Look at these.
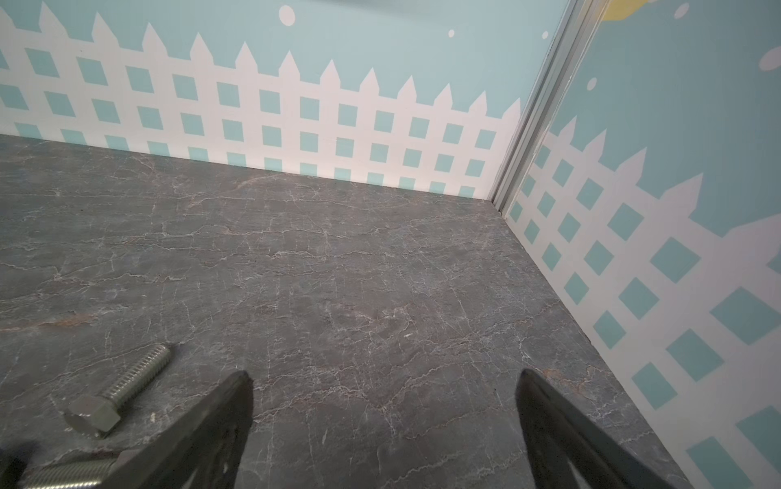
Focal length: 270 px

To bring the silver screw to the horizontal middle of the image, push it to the right.
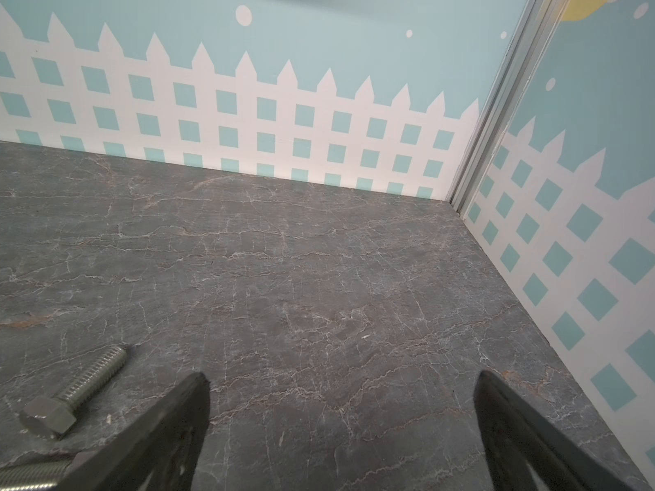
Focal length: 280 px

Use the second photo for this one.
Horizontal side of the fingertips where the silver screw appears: left
